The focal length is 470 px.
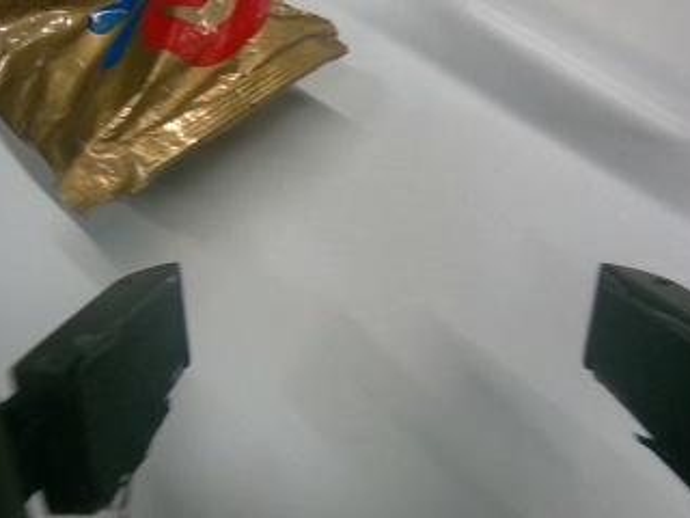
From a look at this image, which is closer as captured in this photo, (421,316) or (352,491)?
(352,491)

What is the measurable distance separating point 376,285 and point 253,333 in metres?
0.039

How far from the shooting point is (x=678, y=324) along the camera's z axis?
70 mm

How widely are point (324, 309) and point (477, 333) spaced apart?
0.150ft

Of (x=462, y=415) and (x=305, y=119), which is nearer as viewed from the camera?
(x=462, y=415)

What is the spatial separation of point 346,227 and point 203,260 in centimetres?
4.6

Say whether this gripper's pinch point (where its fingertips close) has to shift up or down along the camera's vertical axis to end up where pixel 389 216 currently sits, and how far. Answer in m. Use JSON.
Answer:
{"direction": "up", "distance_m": 0.020}

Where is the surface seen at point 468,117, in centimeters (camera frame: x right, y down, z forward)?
(4.6, -5.2, 17.3)

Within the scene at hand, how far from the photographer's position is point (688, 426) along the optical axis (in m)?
0.069

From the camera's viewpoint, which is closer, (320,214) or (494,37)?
(320,214)

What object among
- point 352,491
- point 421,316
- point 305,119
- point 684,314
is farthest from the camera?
point 305,119

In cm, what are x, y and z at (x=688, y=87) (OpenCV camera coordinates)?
(13.4, -6.7, 18.0)

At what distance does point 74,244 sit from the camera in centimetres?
15.0

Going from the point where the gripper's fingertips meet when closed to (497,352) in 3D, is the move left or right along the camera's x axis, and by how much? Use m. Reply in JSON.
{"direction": "right", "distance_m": 0.035}

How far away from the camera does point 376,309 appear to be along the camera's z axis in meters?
0.140

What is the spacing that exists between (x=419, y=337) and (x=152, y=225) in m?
0.092

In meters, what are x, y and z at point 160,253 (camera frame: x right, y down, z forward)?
(-0.058, -0.002, 0.148)

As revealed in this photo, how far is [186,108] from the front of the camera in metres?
0.127

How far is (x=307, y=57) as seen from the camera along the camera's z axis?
0.471 ft

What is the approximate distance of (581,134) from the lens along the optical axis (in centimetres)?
17.0

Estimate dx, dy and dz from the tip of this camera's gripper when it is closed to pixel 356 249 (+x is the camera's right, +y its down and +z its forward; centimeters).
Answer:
(-0.5, -0.9, 3.7)

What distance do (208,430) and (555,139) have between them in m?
0.150

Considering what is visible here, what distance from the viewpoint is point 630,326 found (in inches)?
3.11

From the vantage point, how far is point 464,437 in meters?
0.125

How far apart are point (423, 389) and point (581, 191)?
3.48 inches

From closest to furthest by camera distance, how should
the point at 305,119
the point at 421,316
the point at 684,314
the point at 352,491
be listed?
the point at 684,314 → the point at 352,491 → the point at 421,316 → the point at 305,119

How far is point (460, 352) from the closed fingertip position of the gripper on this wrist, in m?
0.039
